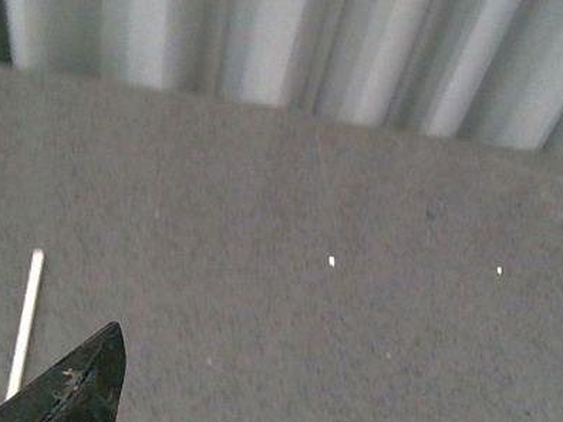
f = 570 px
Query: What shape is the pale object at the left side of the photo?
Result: It is a long, thin, straight stick shape.
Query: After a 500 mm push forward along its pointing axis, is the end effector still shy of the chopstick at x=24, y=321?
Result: No
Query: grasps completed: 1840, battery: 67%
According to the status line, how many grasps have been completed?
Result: 1840 grasps
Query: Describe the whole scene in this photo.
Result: A mostly bare, dark grey surface stretches across the view, with a few tiny pale specks on it and a thin, light-coloured stick at the left. A pale, vertically ridged or folded backdrop runs along the top. A dark, worn-looking tip, probably part of the gripper, pokes in at the bottom left.
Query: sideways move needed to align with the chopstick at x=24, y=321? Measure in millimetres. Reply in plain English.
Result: From here, 189 mm left.
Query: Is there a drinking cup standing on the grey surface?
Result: No, there isn't.
